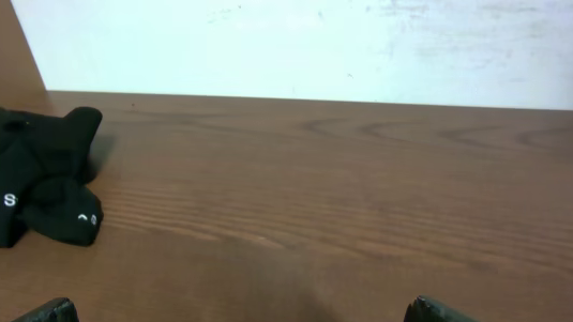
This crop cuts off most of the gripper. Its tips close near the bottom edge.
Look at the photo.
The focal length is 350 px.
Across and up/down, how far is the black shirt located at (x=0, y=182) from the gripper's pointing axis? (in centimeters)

Go 24.2 cm left and 6.9 cm down.

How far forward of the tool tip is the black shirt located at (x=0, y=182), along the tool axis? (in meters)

Approx. 0.241 m.

